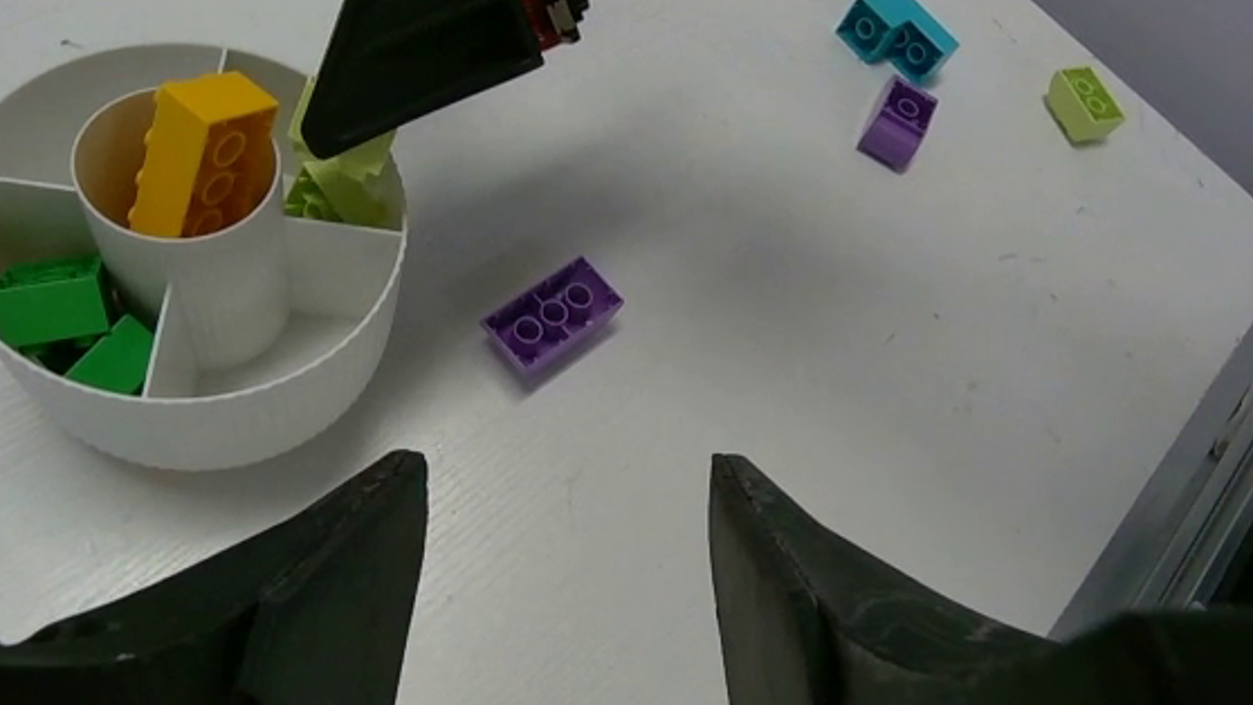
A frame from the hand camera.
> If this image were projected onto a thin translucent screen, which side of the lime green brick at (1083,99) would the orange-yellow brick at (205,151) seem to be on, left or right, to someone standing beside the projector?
Left.
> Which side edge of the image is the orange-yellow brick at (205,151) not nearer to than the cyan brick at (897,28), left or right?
Right.
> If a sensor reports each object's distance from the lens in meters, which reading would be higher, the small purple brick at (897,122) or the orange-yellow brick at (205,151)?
The small purple brick.
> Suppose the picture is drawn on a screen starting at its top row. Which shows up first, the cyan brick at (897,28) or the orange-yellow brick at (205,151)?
The cyan brick.
